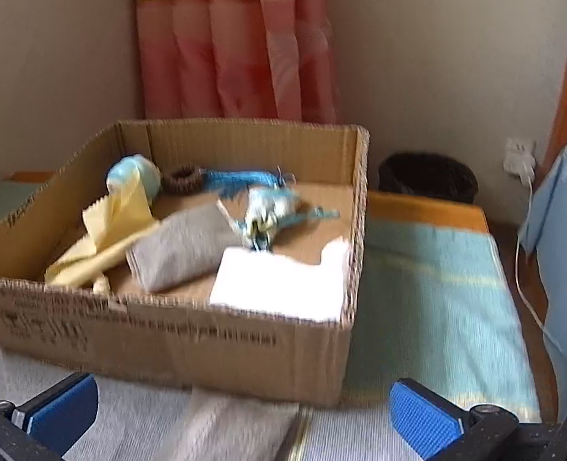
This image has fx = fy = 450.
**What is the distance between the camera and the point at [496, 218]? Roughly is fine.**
~50 inches

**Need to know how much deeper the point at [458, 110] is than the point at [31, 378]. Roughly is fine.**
~34 inches

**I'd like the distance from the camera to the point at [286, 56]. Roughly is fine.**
~31 inches

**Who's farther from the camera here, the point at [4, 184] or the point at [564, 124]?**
the point at [564, 124]

